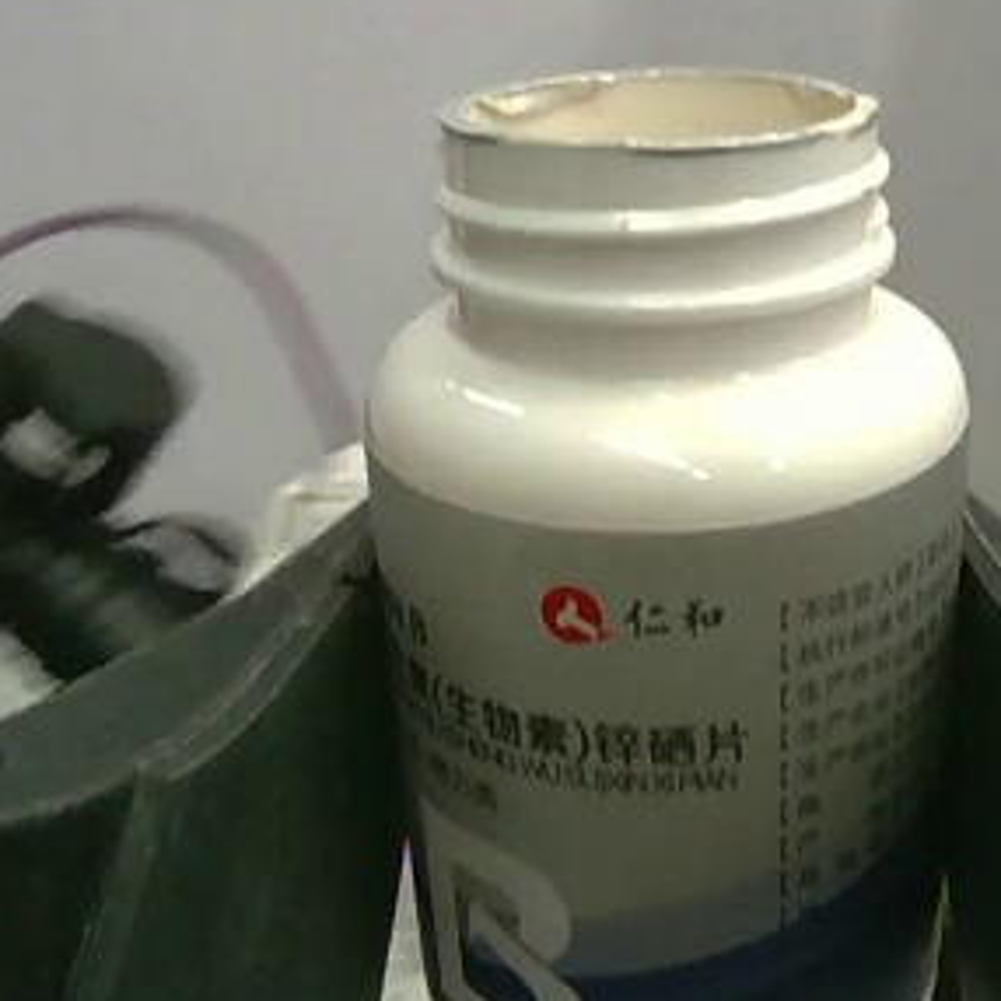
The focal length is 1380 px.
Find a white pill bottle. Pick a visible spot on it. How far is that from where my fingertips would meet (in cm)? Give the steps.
Where the fingertips would meet: pixel (681, 507), depth ≈ 14.9 cm
White pill bottle: pixel (666, 446), depth ≈ 9.4 cm
Ahead = object depth - fingertip depth = 9.4 - 14.9 = -5.5 cm
Right of the fingertips ≈ -0.1 cm
Down from the fingertips ≈ -1.1 cm
Distance = √(ahead² + right² + down²) = √((-5.5)² + (-0.1)² + (-1.1)²) = 5.6 cm
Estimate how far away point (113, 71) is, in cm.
79.5
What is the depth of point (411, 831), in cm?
12.3
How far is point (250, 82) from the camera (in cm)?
83.3
